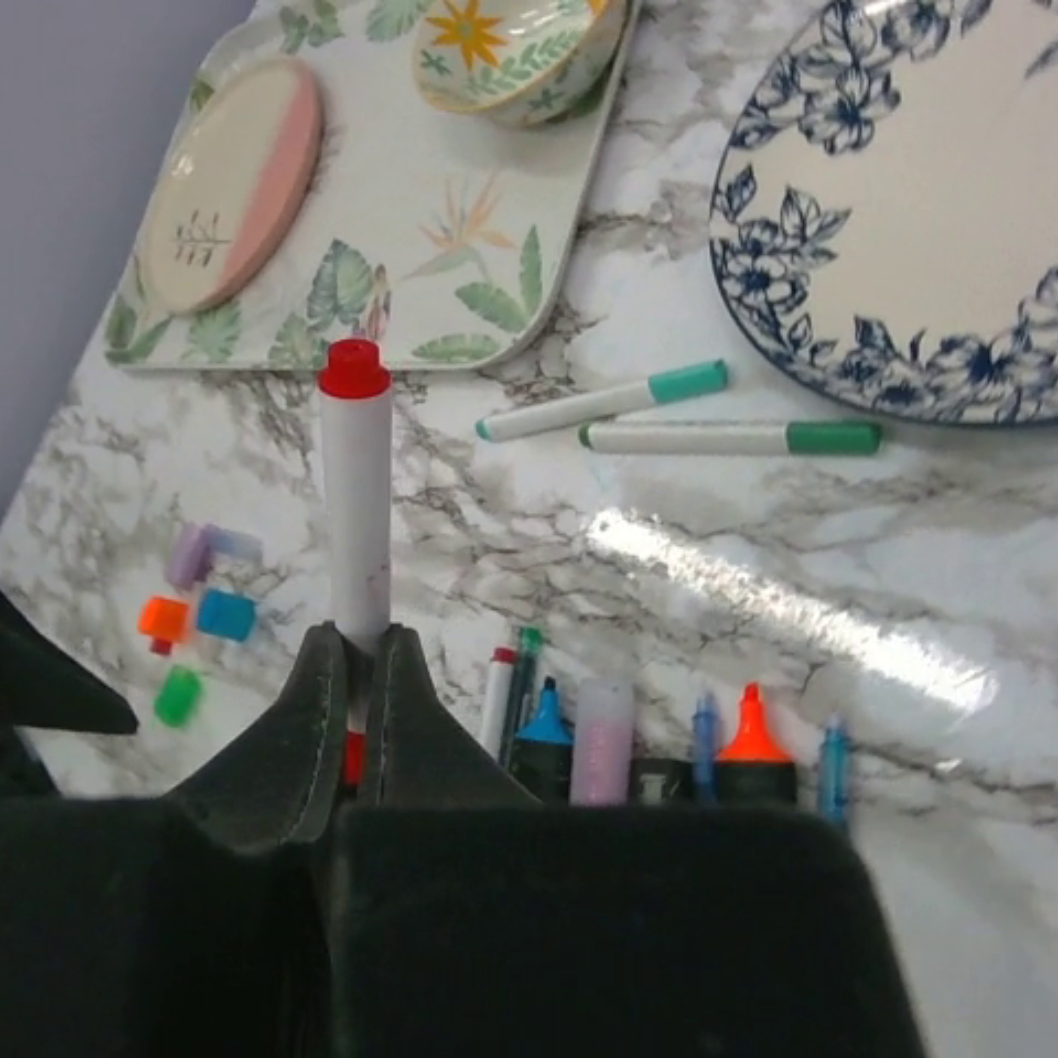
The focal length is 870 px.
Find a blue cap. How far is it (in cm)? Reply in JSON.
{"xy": [221, 616], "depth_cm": 50.3}
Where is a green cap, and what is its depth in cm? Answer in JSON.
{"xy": [810, 439], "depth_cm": 32.0}
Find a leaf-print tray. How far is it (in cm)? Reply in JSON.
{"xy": [428, 243], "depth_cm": 49.7}
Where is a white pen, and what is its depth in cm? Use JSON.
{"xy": [697, 380], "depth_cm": 35.8}
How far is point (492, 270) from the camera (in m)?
0.460
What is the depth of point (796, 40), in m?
0.353
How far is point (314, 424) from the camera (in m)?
0.531
